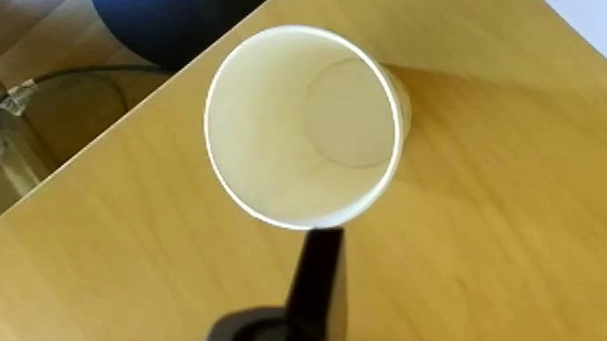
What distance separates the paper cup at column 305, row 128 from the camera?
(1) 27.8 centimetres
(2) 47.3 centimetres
2
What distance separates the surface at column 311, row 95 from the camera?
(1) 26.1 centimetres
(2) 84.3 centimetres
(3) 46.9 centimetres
3
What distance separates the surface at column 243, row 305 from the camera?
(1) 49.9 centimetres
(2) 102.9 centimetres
1
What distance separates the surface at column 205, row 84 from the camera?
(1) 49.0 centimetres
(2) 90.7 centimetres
1
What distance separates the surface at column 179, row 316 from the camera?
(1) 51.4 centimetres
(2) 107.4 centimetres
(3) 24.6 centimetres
1
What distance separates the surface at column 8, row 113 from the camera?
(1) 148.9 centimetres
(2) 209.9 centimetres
1
